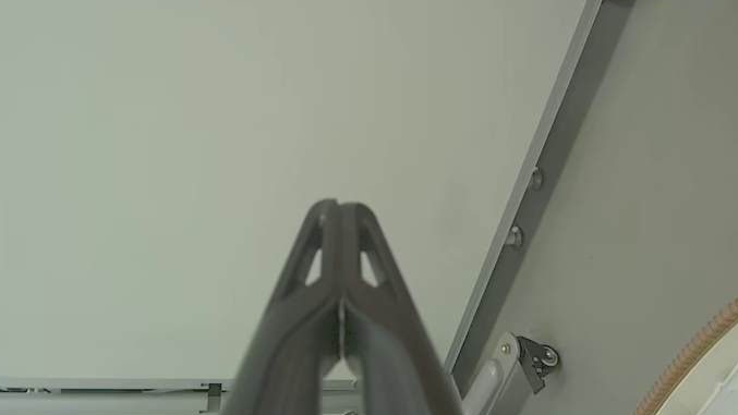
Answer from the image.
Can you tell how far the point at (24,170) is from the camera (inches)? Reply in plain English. Roughly 24.9 in from the viewpoint.
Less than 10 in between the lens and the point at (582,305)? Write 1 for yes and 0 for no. 0
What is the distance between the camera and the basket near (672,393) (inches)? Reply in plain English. 17.5 in from the camera.
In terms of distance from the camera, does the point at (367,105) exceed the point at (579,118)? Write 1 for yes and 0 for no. 0
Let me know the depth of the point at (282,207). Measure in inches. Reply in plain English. Roughly 29.1 in from the viewpoint.
